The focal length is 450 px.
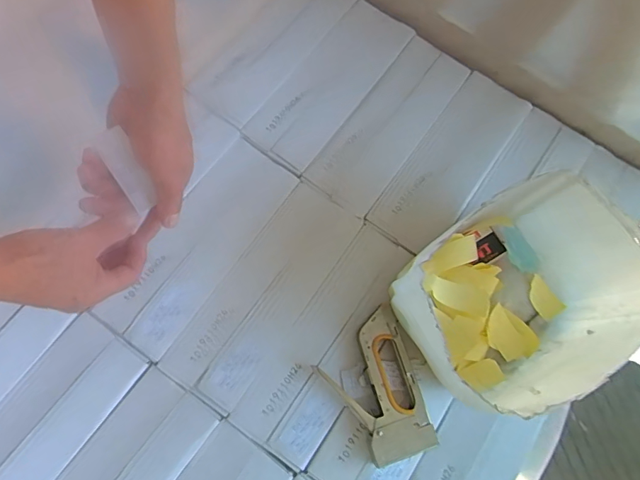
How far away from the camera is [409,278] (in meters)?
0.47

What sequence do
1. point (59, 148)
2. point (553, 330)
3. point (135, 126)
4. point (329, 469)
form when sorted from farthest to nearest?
point (553, 330)
point (329, 469)
point (59, 148)
point (135, 126)

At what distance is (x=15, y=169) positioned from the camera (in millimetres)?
445

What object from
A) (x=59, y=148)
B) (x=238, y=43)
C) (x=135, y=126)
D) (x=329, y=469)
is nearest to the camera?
(x=135, y=126)

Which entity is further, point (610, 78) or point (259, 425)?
point (610, 78)

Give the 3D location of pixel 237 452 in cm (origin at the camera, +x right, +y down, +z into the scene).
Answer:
(-10.0, 25.6, 54.0)

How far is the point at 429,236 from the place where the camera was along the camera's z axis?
24.82 inches

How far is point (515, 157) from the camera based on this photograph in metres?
0.68

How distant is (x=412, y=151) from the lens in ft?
2.20

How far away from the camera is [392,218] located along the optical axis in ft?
2.10

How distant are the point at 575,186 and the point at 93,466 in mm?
638

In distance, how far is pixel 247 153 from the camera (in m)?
0.65

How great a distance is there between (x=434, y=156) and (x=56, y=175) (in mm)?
496

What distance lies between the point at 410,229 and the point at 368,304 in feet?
0.41

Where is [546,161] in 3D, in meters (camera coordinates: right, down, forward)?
(0.343, -0.119, 0.697)

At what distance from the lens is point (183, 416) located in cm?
54.4

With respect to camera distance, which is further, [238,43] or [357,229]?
[238,43]

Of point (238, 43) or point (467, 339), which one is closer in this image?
point (467, 339)

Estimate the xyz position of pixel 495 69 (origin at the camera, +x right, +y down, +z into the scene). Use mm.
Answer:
(271, -263, 709)

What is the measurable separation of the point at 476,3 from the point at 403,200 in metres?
0.30

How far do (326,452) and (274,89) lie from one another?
20.18 inches

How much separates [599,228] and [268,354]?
1.370ft

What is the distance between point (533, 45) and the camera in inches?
25.08
